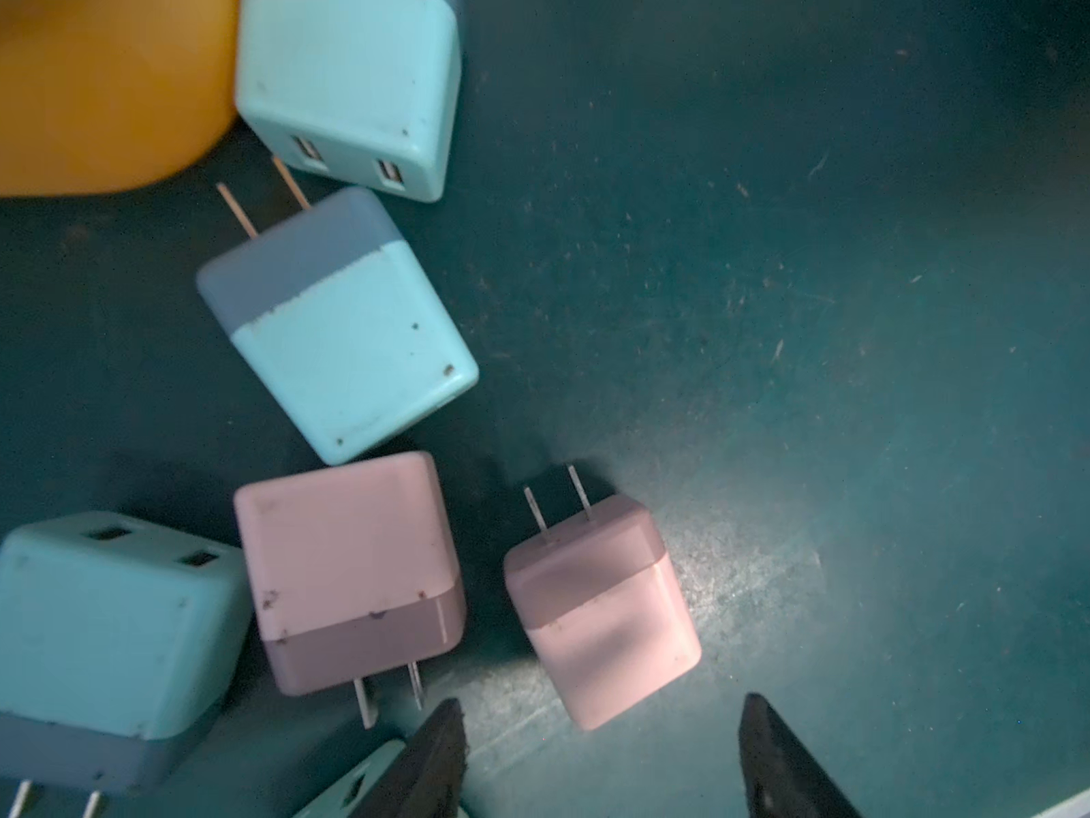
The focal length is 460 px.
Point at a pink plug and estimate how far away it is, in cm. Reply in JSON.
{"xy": [599, 607], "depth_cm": 11.3}
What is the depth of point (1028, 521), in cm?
17.8
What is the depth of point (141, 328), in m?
0.110
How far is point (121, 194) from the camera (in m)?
0.107
